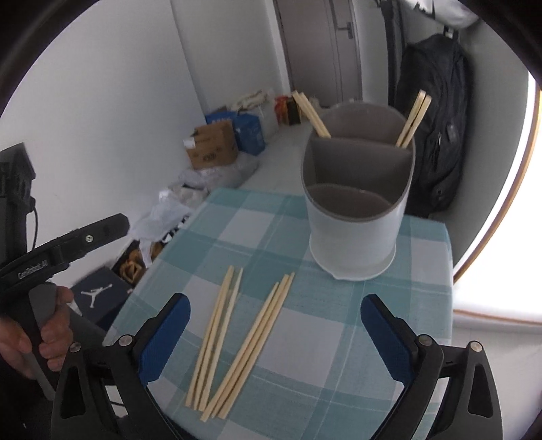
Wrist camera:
i need the depth for the counter at (339,372)
In inches, please. Spell it out.
Answer: Six inches
How much distance separates the camera from point (100,251) in inches? Spell it out.
Answer: Twenty-nine inches
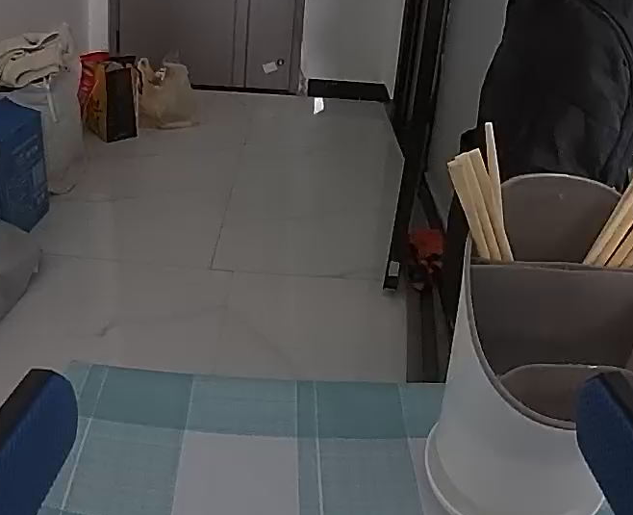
i need the depth for the white utensil holder at (527,404)
In inches, please. Spell it out.
Answer: Ten inches
How much distance separates the camera from the black backpack at (595,65) in inches? Spell it out.
Answer: Seventeen inches
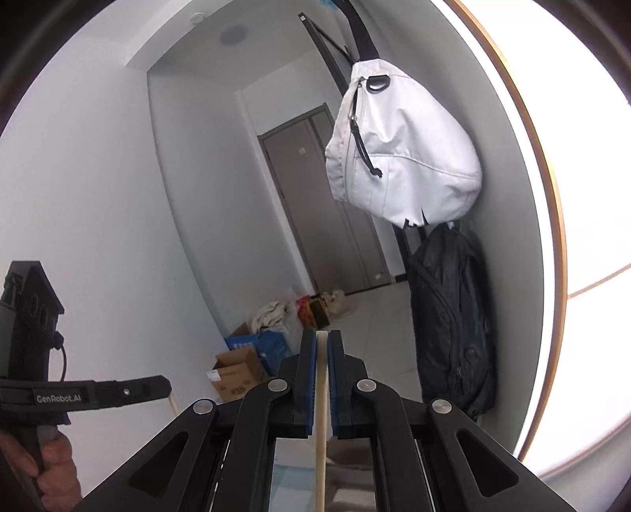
i need the depth for point (354,66)
In inches, please. Spell it out.
Answer: Ten inches
How much distance separates the camera from point (314,166) in inches? Spell it out.
Answer: Ninety-one inches
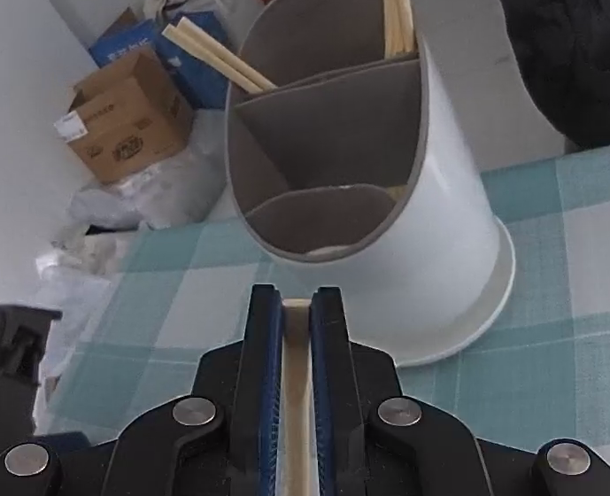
i need the depth for point (458,81)
In inches, please. Spell it out.
Answer: Forty-four inches
How much distance separates the camera from the white utensil holder at (425,202) in inches? Spell it out.
Answer: Eight inches
